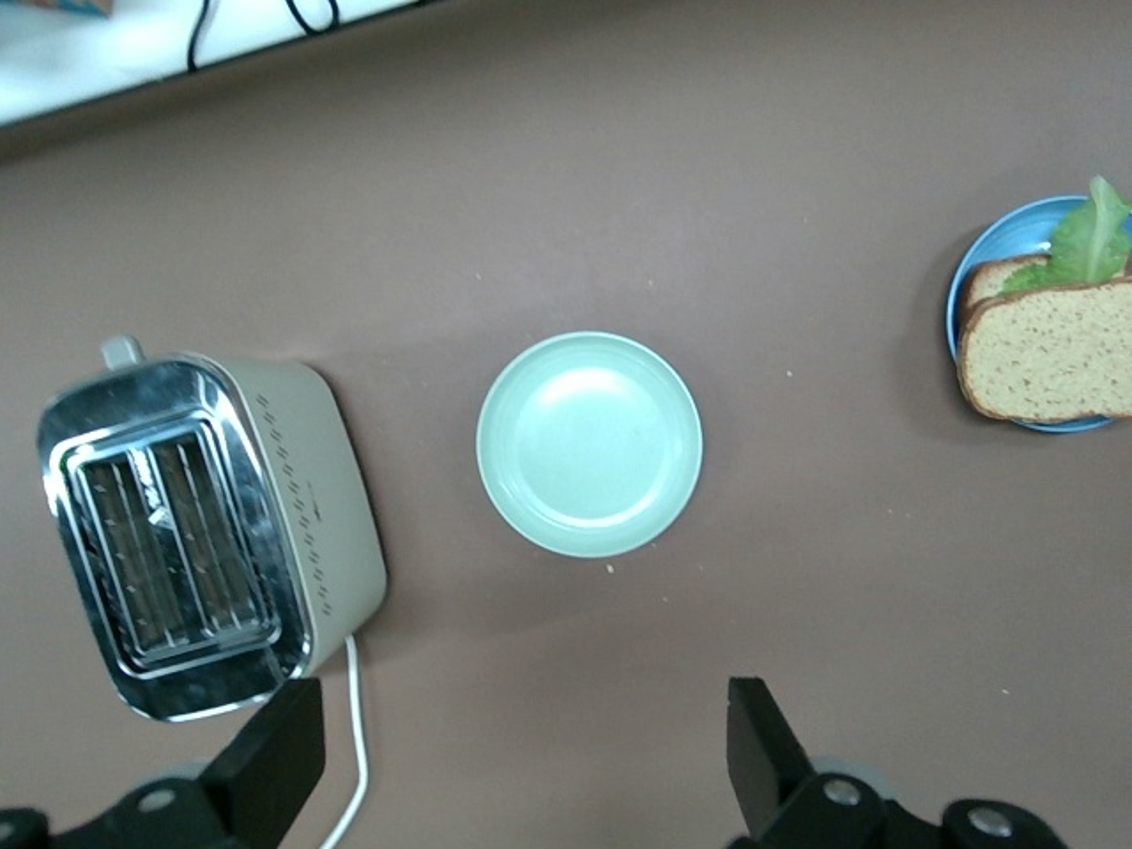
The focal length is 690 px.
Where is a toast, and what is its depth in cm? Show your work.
Pixel: (1044, 352)
Edges: (1045, 289), (1045, 421)
Size in the image = 421 - 289 = 132 px
Physical size: about 10.8 cm
Depth = focal length * physical size / size in the image = 690 * 10.8 / 132 = 56.5 cm
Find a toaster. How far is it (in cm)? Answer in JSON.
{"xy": [202, 478], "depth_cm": 49.0}
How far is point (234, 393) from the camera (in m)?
0.463
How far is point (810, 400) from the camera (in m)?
0.616
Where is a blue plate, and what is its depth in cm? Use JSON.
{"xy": [1023, 230], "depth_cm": 58.9}
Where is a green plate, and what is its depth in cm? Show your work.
Pixel: (588, 437)
Edges: (478, 444), (701, 444)
Size in the image = 701 - 478 = 223 px
Physical size: about 19.8 cm
Depth = focal length * physical size / size in the image = 690 * 19.8 / 223 = 61.3 cm
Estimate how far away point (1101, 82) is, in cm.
58.5
